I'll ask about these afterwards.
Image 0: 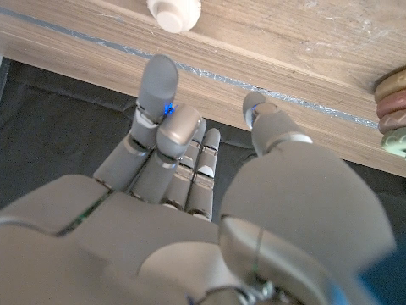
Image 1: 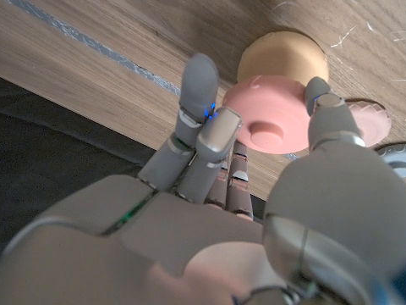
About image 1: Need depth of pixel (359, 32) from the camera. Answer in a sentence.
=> In camera coordinates, pixel (359, 32) has a depth of 0.135 m.
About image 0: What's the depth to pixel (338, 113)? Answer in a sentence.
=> Measured from the camera, pixel (338, 113) is 0.339 m away.
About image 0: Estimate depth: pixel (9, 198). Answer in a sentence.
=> The range from the camera to pixel (9, 198) is 0.464 m.
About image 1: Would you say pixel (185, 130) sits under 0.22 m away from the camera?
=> yes
